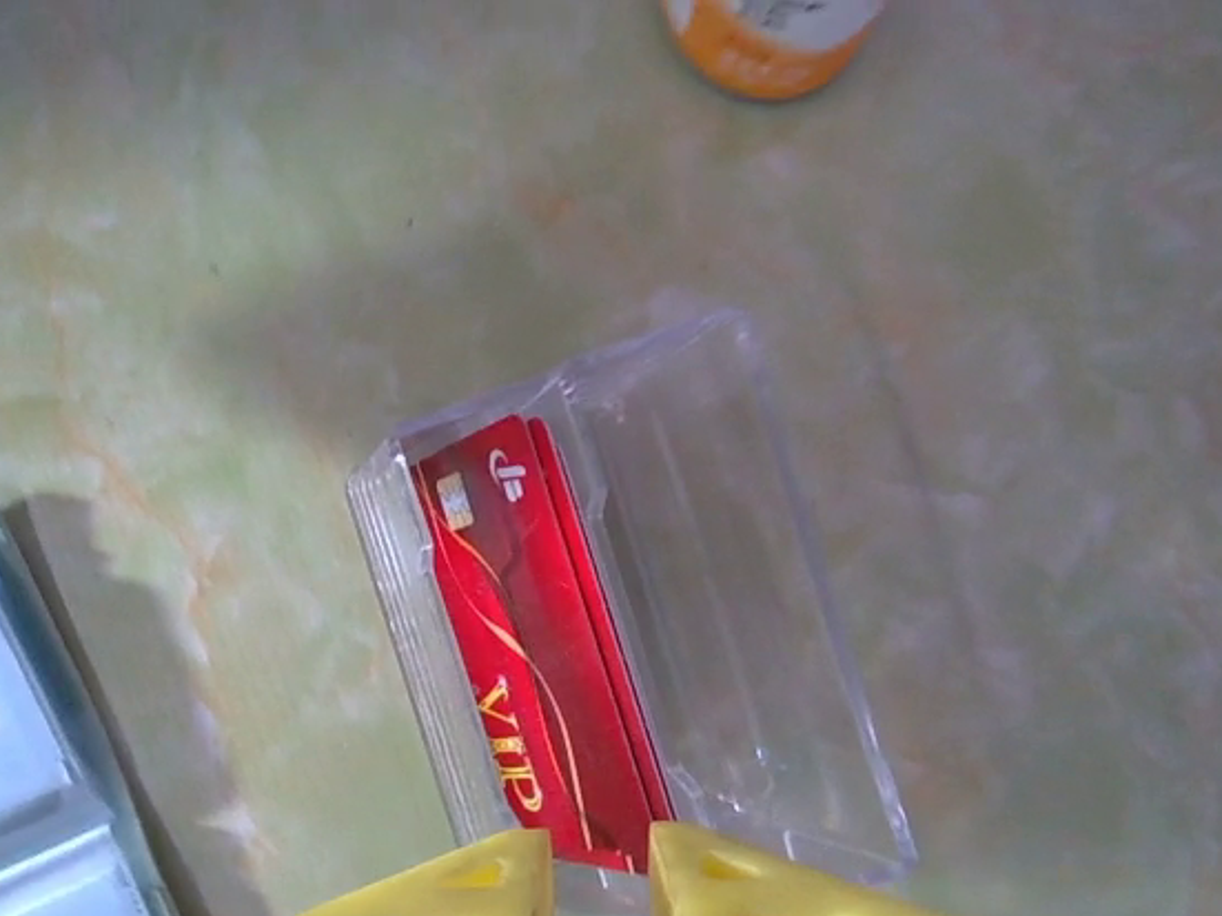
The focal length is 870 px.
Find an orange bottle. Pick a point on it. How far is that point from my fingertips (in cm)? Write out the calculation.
Where the fingertips would meet: pixel (601, 867), depth ≈ 9.3 cm
Orange bottle: pixel (764, 45), depth ≈ 19.0 cm
Forward = object depth - fingertip depth = 19.0 - 9.3 = 9.7 cm
Right of the fingertips ≈ 3.8 cm
Down from the fingertips ≈ -14.4 cm
Straight-line distance = √(forward² + right² + down²) = √(9.7² + 3.8² + (-14.4)²) = 17.8 cm
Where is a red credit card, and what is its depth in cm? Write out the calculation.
Position in the image: (517, 599)
Edge pixels: (472, 435), (609, 867)
Size in the image = √((609 - 472)² + (867 - 435)²) = 453 px
Real size ≈ 8.9 cm
Depth = focal length × real size / size in the image = 870 × 8.9 / 453 = 17.1 cm
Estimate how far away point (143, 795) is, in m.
0.201
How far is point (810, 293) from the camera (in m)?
0.215
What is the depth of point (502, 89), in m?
0.211
